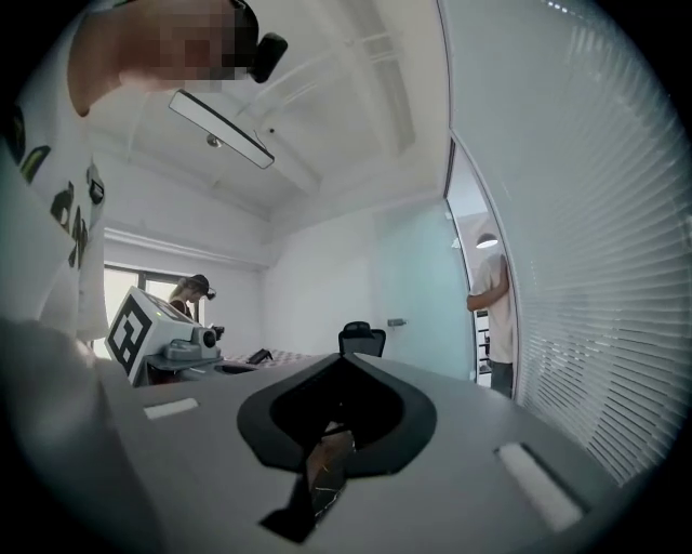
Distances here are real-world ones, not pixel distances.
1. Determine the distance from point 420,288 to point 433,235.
roughly 0.6 m
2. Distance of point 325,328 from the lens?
roughly 2.1 m
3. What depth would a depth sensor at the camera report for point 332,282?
roughly 2.1 m
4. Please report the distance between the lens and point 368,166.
roughly 2.3 m
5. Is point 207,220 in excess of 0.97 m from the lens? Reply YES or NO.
YES
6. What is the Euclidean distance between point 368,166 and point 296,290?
roughly 2.2 m
